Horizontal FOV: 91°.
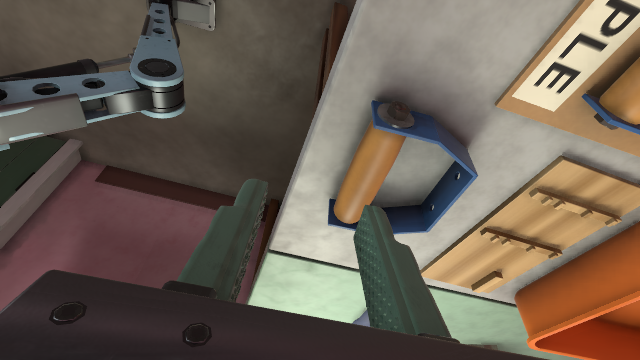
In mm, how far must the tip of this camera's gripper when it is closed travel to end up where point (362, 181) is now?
93

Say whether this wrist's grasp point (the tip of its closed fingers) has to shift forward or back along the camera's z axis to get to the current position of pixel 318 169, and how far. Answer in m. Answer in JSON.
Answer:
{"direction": "forward", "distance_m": 0.118}

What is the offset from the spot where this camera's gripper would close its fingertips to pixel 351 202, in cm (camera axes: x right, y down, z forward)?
(2.9, 0.3, 10.3)

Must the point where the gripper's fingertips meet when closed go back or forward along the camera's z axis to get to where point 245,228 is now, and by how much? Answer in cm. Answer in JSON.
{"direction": "back", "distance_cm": 4.4}

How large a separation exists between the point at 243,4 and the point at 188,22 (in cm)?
17.6

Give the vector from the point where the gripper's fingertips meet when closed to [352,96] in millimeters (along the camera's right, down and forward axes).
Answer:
(26, -73, 67)

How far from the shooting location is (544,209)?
27.9cm

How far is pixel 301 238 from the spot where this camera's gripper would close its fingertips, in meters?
0.199

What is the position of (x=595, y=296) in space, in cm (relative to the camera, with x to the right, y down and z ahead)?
(26.8, 11.3, 30.6)

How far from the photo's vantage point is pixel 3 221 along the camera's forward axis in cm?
103.2

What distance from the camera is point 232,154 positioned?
4.382 ft

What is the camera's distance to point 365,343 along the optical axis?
6.1 centimetres

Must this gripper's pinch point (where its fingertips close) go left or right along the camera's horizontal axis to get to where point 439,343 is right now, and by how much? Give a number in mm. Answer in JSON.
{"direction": "right", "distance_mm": 29}

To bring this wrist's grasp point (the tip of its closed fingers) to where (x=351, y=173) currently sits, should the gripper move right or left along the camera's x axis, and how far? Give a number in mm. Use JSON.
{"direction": "right", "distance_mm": 28}

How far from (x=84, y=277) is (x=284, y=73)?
107.6 centimetres

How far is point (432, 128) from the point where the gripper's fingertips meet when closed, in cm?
11.2

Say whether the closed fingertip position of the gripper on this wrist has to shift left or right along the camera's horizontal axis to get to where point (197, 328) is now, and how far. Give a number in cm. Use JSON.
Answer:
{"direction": "left", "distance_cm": 1.8}

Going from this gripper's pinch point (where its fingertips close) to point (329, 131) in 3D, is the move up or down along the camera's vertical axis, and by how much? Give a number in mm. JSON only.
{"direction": "up", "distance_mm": 52}

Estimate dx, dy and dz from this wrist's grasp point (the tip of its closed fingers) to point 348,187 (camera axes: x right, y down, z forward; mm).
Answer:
(26, -9, 97)

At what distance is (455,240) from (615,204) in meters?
0.133
